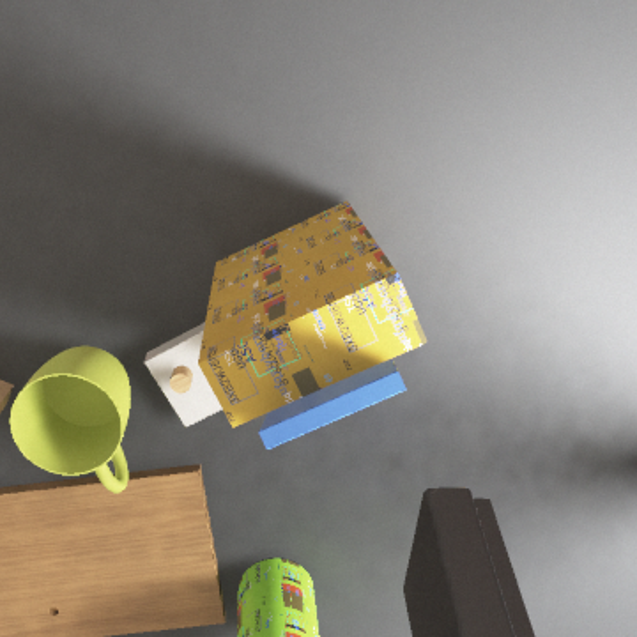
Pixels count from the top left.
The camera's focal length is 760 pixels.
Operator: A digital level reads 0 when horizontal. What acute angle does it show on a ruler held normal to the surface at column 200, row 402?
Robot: 90 deg.
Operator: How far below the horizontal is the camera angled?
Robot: 71 deg.
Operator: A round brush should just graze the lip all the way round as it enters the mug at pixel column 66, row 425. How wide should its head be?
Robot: 8 centimetres.
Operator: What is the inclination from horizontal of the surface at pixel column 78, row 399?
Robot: 0 deg.
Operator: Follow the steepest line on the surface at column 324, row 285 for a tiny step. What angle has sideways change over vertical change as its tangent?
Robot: 0 deg.
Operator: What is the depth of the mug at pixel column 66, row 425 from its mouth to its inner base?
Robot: 7 centimetres.
